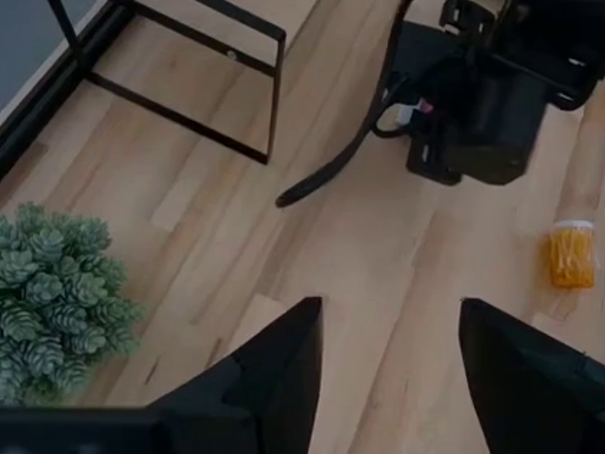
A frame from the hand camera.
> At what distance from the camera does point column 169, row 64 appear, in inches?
I'd estimate 20.5 in.
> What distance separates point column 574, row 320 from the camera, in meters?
Depth: 0.474 m.
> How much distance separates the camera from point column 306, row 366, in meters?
I'd estimate 0.083 m.
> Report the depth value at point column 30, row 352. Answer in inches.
It's roughly 11.6 in from the lens.
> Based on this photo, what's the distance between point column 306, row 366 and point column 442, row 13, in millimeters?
443 mm or so.
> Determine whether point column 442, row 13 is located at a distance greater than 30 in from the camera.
Nope.
